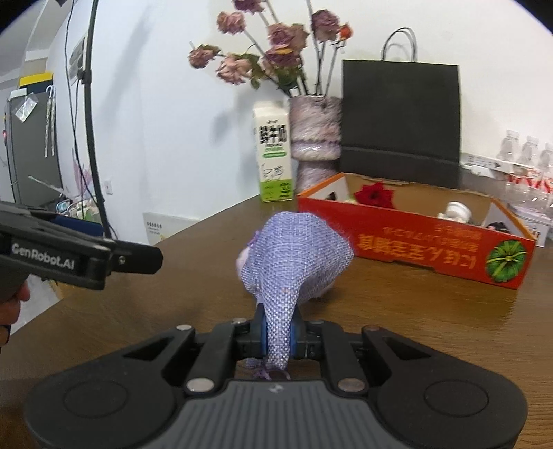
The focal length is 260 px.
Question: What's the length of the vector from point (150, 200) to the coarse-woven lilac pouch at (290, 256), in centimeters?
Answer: 115.9 centimeters

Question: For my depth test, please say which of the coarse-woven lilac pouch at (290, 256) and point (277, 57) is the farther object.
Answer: Point (277, 57)

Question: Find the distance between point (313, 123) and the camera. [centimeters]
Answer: 49.7 centimeters

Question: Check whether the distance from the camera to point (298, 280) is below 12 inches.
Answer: Yes

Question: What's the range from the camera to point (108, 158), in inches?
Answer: 46.1 inches

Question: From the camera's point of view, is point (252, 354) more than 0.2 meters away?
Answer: No

